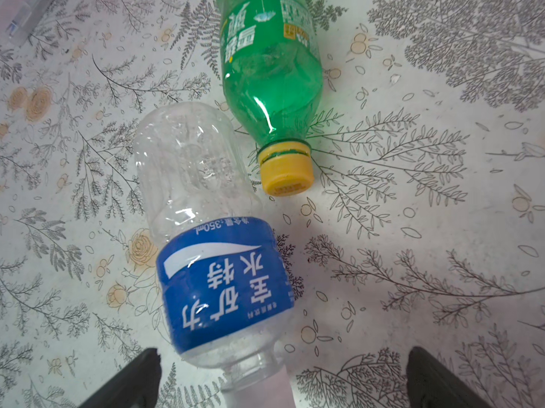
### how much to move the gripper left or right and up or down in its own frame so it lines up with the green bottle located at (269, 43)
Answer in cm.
Left 0.5 cm; up 10.4 cm.

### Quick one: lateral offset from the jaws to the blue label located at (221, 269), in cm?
Left 2.5 cm.

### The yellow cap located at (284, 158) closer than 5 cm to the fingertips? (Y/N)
N.

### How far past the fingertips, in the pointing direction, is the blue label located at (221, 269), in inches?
1.0 in.

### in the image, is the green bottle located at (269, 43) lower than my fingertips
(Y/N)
N.

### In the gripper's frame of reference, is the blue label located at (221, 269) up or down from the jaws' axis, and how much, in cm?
Up 2.1 cm.

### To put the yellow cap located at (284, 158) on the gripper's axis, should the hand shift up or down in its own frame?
Up.

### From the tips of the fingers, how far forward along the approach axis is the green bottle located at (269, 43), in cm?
9.4 cm.

